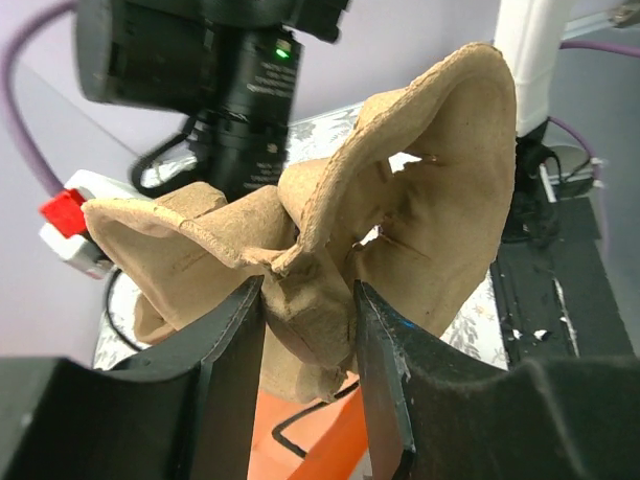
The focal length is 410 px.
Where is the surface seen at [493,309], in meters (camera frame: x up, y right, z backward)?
(-0.090, 0.225, -0.534)

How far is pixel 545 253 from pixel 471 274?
0.439m

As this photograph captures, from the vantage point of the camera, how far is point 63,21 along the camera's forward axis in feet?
2.262

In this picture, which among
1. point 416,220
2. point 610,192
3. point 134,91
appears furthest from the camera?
point 610,192

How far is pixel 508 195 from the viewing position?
0.543 feet

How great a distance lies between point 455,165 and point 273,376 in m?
0.112

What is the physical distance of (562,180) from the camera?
57.1 cm

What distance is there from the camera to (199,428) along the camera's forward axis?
0.203ft

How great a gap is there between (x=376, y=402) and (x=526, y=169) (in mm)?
522

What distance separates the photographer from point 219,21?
0.678 ft

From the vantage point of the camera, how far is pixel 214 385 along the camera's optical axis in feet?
0.230

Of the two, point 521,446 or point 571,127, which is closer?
point 521,446

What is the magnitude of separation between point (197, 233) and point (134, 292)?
76.4 centimetres

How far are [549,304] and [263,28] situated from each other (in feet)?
1.556

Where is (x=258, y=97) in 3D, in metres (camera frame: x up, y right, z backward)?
(0.080, -0.034, -0.229)

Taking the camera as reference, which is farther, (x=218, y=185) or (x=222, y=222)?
(x=218, y=185)

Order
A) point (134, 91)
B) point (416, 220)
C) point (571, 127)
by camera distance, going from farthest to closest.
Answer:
point (571, 127)
point (134, 91)
point (416, 220)

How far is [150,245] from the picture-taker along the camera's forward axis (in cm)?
15.2

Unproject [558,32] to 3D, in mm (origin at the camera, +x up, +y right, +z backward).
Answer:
(200, 231, -394)

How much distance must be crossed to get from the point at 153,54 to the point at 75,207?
81 millimetres

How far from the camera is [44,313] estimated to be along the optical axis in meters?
0.718

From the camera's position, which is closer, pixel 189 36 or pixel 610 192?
pixel 189 36

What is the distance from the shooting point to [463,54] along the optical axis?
0.115 metres
